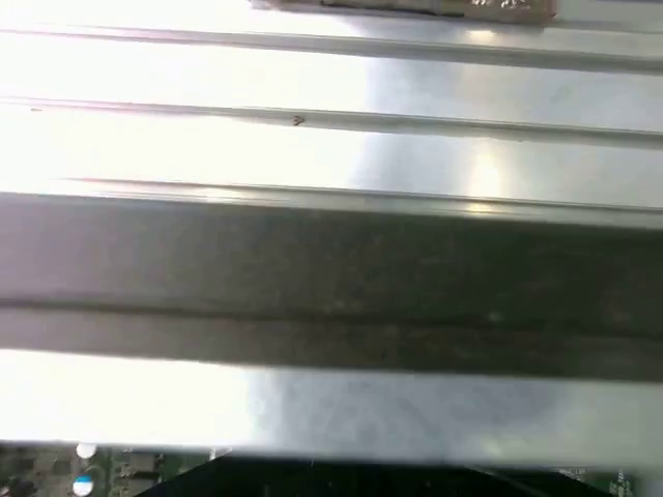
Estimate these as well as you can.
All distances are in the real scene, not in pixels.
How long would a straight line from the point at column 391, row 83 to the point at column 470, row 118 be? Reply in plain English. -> Straight-line distance, the point at column 391, row 83 to the point at column 470, row 118: 4.4 centimeters.
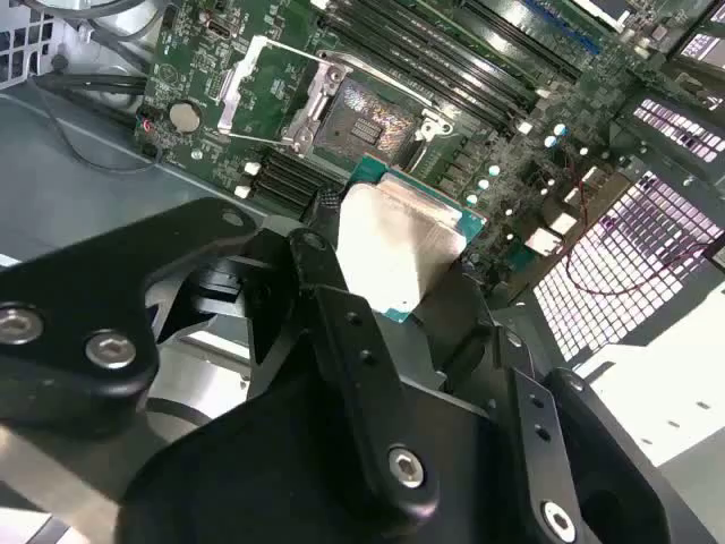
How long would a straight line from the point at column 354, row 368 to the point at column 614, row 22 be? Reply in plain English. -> Straight-line distance, the point at column 354, row 368 to the point at column 614, row 22: 29.2 centimeters.
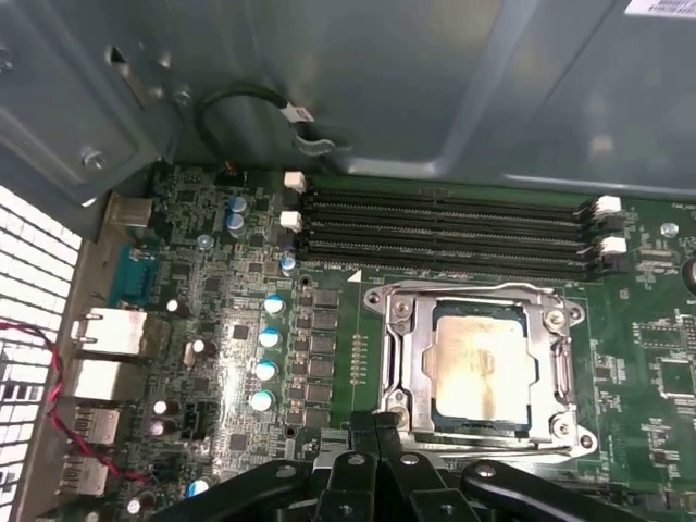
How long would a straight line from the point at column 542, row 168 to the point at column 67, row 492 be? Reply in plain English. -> Straight-line distance, the point at column 542, row 168 to the point at column 67, row 492: 24.0 centimeters.
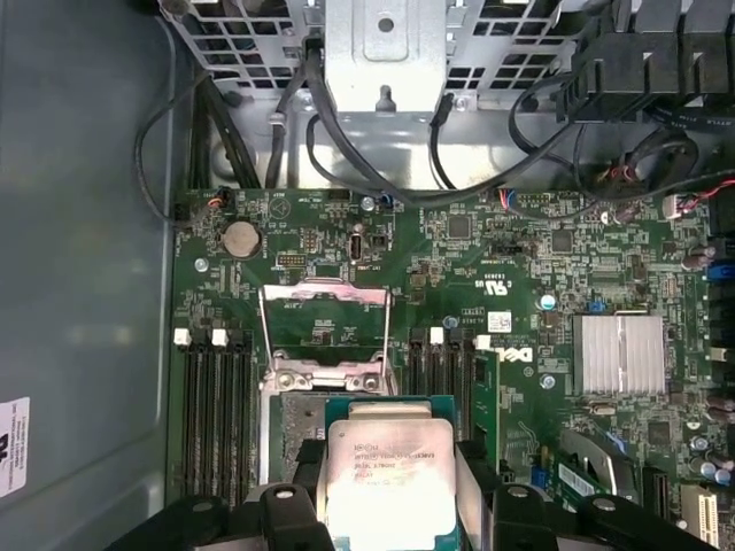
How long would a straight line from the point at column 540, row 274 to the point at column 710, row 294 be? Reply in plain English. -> Straight-line distance, the point at column 540, row 274 to the point at column 710, row 294: 9.5 centimeters.
